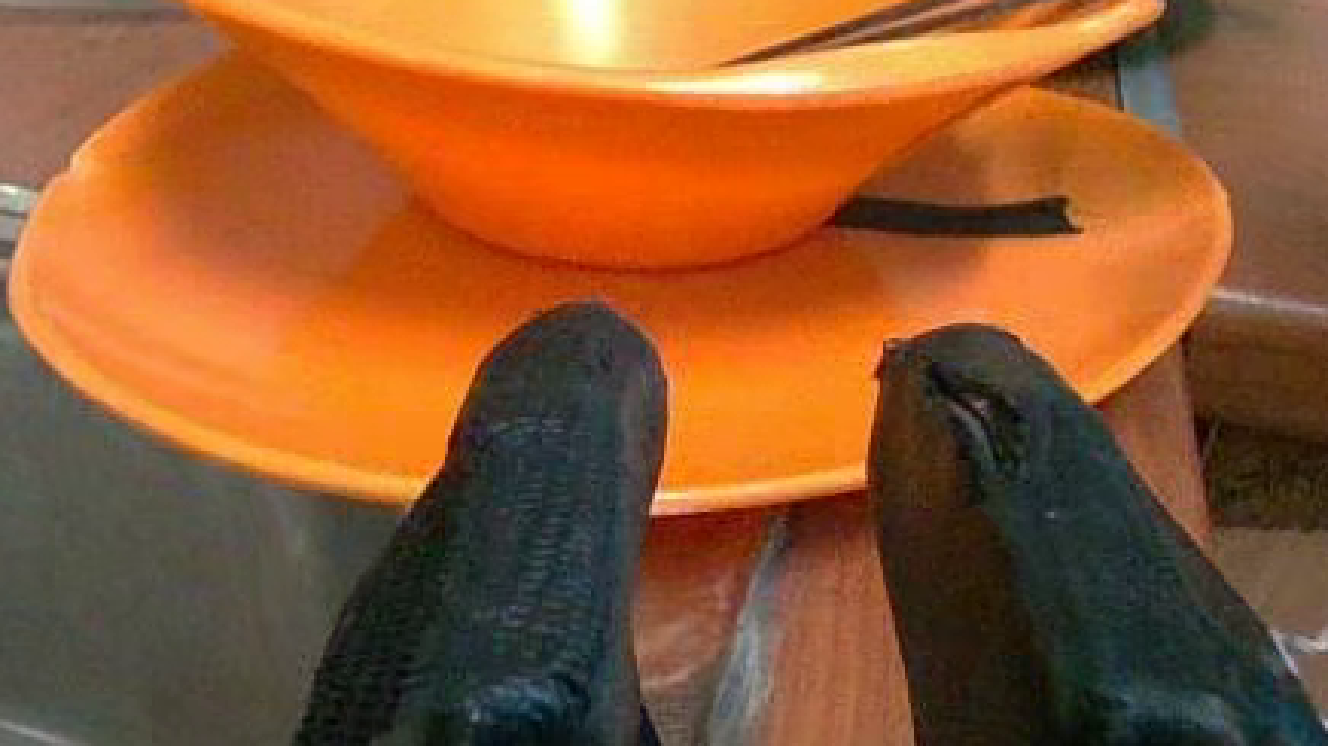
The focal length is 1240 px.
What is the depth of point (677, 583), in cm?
17.2
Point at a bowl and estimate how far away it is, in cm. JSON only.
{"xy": [513, 13], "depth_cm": 29.7}
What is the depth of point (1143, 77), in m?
0.361
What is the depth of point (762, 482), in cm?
16.0
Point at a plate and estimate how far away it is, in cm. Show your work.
Position in the image: (229, 272)
Edges: (14, 267), (1192, 316)
Apparent size = √((1192 − 14)² + (316 − 267)²) = 1179 px
Actual size ≈ 19.0 cm
Distance = focal length × actual size / apparent size = 1240 × 19.0 / 1179 = 20.0 cm
